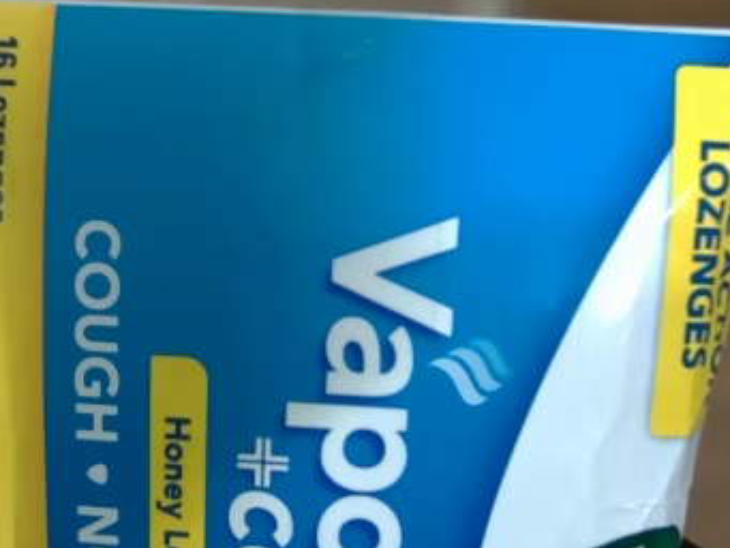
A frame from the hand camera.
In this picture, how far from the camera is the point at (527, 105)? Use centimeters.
Around 6.4cm.
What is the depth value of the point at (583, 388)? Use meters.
Around 0.067m.
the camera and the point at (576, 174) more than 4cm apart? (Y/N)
Y.
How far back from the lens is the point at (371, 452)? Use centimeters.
Around 6.6cm.
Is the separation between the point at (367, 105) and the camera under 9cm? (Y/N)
Y.
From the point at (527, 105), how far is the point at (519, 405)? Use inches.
Around 1.1in.
